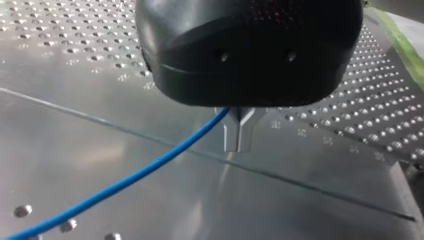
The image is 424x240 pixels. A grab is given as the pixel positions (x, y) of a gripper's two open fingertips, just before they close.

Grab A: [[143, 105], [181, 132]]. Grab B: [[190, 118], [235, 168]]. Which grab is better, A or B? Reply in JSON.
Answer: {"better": "B", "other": "misses"}

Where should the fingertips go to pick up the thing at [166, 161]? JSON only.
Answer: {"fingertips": [[133, 169], [235, 131]]}

